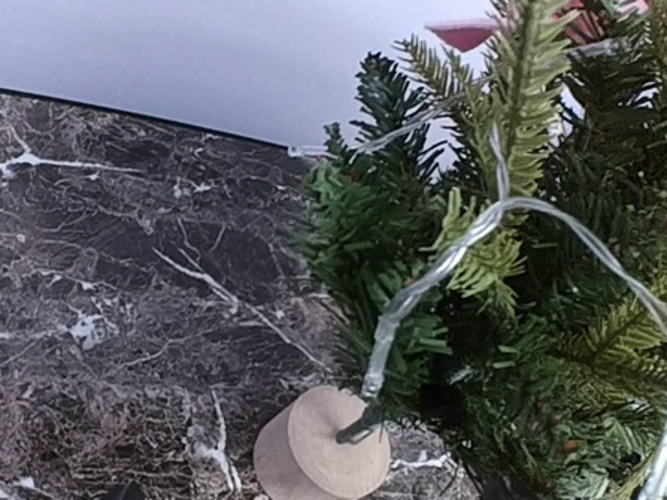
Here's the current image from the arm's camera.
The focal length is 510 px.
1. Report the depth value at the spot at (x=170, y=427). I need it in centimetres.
approx. 29.6 cm
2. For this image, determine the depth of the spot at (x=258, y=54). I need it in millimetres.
approx. 509 mm
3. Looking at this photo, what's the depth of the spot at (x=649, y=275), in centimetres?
approx. 11.6 cm
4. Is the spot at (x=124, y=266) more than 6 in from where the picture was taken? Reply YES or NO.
YES
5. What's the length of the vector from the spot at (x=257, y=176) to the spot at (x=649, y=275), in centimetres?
approx. 44.1 cm
